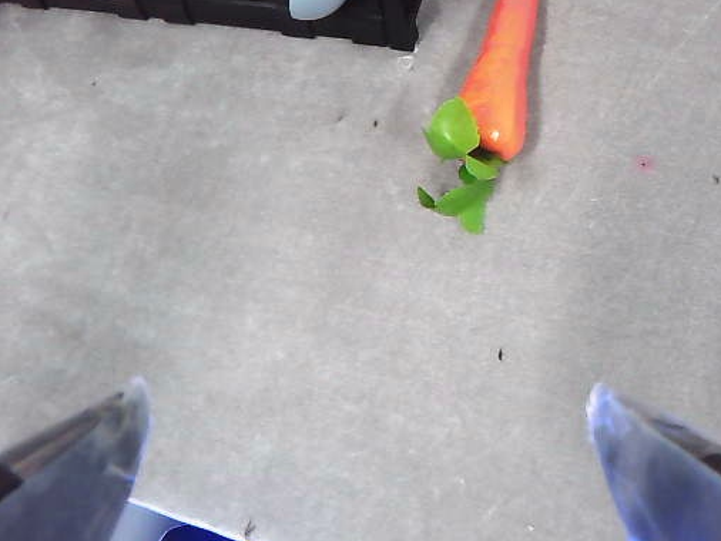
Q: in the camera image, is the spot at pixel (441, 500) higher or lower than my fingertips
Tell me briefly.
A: The spot at pixel (441, 500) is lower in the camera image.
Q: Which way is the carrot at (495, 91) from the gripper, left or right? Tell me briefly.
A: Horizontally, the carrot at (495, 91) is offset from the gripper to the right.
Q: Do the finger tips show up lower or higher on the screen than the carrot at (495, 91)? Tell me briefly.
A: In the picture, the finger tips appear lower than the carrot at (495, 91).
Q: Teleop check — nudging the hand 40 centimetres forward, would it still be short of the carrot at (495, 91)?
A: no
